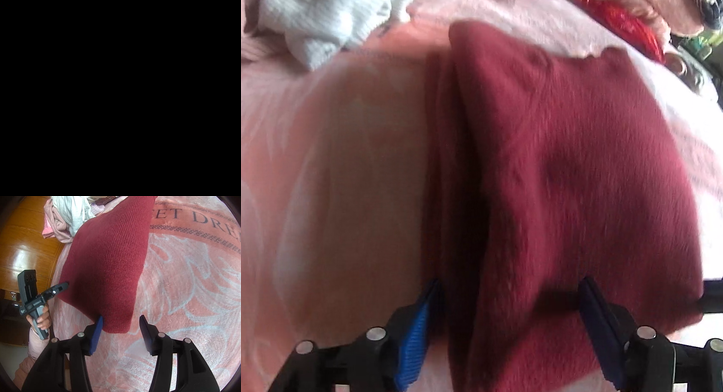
### What's the range from the camera to the spot at pixel (653,364), in centimeters? Return JSON.
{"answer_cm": 5.1}

### Tell me if the spot at pixel (344,63) is beyond 14 cm from the camera. Return JSON.
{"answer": true}

### Work out how far the spot at pixel (344,63) is from the spot at pixel (398,173). I need it in centimeters. Return JSON.
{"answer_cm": 15.1}

### Compute the depth of the spot at pixel (329,298) in camera coordinates. I need it in centimeters. Return JSON.
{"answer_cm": 12.9}

### I need to know: is the spot at pixel (398,173) nearer the camera than the spot at pixel (395,4) is? Return JSON.
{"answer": true}

